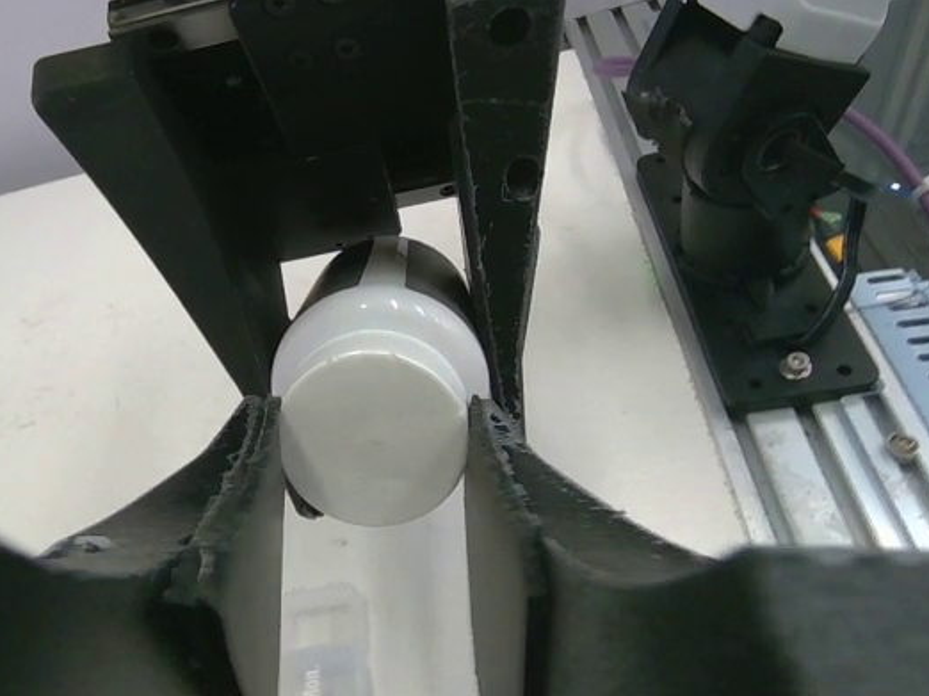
What distance is the white round-capped plastic bottle near (x=378, y=362) from the robot's fingertips? Give it in cm. Tell me briefly.
Answer:
About 2.1 cm from the white round-capped plastic bottle near (x=378, y=362).
